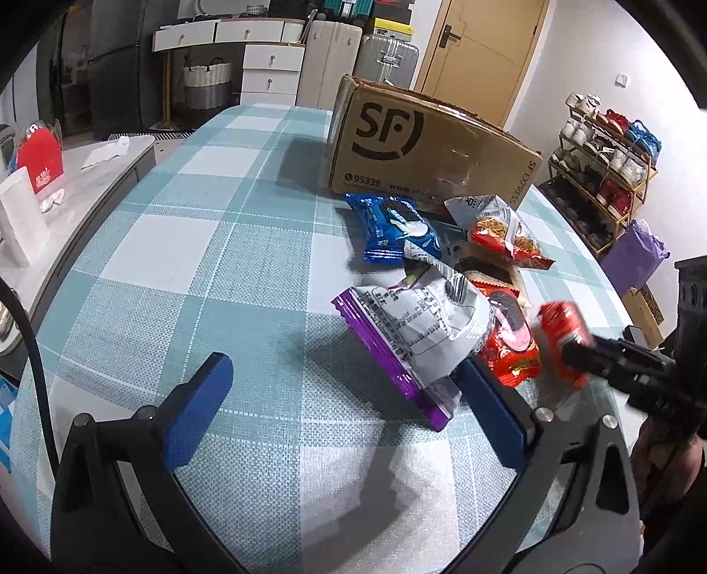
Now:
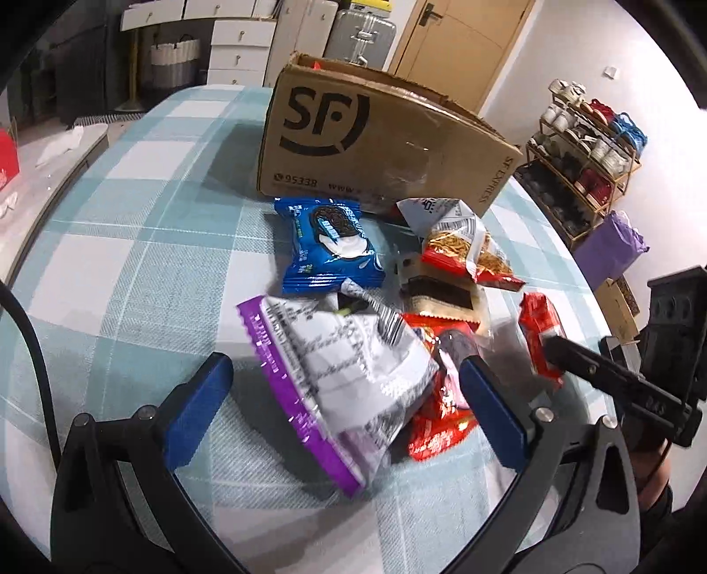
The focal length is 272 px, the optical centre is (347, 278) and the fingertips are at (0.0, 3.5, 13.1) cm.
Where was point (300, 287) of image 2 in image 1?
[379, 258]
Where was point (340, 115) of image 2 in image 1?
[401, 126]
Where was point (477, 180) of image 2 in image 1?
[507, 182]
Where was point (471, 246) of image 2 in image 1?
[508, 229]
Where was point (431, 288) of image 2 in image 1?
[478, 266]
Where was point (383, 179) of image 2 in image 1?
[434, 180]
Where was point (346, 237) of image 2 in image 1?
[411, 221]
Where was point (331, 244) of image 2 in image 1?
[401, 225]
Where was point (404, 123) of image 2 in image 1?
[450, 135]
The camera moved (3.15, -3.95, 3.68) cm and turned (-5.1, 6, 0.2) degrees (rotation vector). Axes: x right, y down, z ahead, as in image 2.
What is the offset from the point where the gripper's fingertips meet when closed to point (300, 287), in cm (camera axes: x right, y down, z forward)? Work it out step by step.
In image 1: (379, 258)
Lens distortion: small
Corrected for the turn = (379, 258) rotated by (5.1, -6, -0.2) degrees = (350, 234)
Shift in y = 234 − 287 = -53 px
Pixels from centre = 234 − 278 = -44 px
Depth = (focal length × move down − pixels from centre × move ahead) / shift = (272 × (-3.95) − (-44) × 3.68) / (-53) = (-1074.4 − (-161.92)) / (-53) = -912.48 / (-53) = 17.2 cm
Right of the camera = (x − centre x) × depth / focal length = (300 − 347) × 17.2 / 272 = -3.0 cm
Down from the camera = (y − centre y) × depth / focal length = (287 − 278) × 17.2 / 272 = 0.6 cm
Offset = (right, down, depth) − fingertips = (-3.0, 0.6, 17.2) − (0.0, 3.5, 13.1) = (-3.0, -2.9, 4.1) cm
Would closing now pinch that exact spot? no
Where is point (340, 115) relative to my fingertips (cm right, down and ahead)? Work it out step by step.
In image 1: (401, 126)
Lens distortion: too large to triangulate
Depth ≈ 17.1 cm
Right of the camera ≈ -0.5 cm
Down from the camera ≈ -11.9 cm
Offset = (right, down, depth) − fingertips = (-0.5, -11.9, 17.1) − (0.0, 3.5, 13.1) = (-0.5, -15.4, 4.0) cm
Would closing now pinch that exact spot? no
